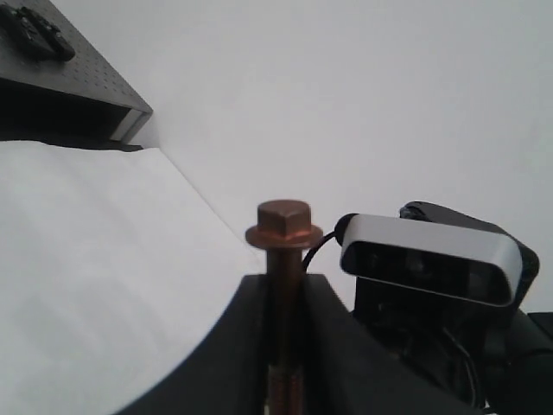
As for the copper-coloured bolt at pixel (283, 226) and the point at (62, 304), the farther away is the point at (62, 304).
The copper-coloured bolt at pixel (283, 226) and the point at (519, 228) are 67.8 centimeters apart.
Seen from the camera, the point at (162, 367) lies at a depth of 41.8 centimeters.
